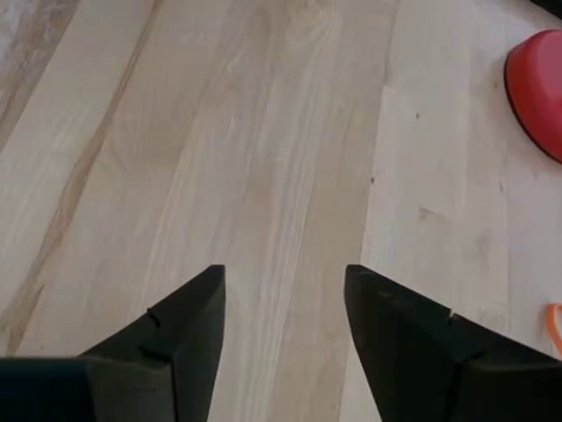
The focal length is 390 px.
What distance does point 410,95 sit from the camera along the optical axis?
1.124ft

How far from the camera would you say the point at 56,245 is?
198mm

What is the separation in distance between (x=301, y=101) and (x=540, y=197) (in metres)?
0.248

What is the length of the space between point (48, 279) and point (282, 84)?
20.5 cm

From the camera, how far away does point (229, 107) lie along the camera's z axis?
26.6cm

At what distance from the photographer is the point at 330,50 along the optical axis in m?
0.319

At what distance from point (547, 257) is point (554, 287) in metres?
0.026

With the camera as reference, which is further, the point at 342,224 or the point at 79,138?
the point at 342,224

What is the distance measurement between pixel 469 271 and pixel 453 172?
0.083 metres

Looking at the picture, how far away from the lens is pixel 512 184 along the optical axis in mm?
364

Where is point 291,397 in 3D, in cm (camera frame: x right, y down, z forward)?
(0.6, 11.1, 22.9)

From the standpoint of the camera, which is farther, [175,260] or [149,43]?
[149,43]

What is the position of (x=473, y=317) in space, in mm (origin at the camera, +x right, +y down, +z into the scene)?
(145, 81, 303)

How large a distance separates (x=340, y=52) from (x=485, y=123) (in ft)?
0.513

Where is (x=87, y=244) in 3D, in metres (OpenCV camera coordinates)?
(-0.108, 0.019, 0.205)

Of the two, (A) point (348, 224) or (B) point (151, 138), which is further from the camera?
(A) point (348, 224)

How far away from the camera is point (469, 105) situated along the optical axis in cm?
37.1

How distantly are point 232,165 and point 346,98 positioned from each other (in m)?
0.118

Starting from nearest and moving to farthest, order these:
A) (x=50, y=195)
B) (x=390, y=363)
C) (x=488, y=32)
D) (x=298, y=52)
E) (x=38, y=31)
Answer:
(x=390, y=363), (x=50, y=195), (x=38, y=31), (x=298, y=52), (x=488, y=32)

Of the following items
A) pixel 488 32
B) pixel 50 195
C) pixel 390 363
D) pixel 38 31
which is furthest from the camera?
pixel 488 32

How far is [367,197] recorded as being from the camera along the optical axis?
29.3 cm

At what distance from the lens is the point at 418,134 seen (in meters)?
0.333

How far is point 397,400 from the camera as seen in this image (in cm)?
7.9
